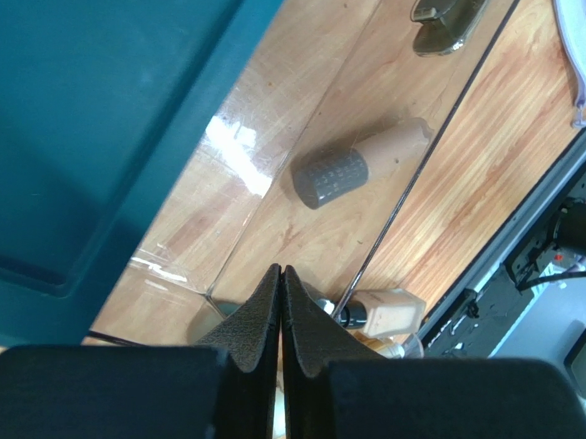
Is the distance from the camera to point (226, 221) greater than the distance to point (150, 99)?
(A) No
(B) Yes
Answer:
B
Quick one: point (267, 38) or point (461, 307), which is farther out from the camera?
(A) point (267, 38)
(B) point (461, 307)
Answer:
B
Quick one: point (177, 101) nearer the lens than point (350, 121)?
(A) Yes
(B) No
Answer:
A
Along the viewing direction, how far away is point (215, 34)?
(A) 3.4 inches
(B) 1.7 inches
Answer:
A
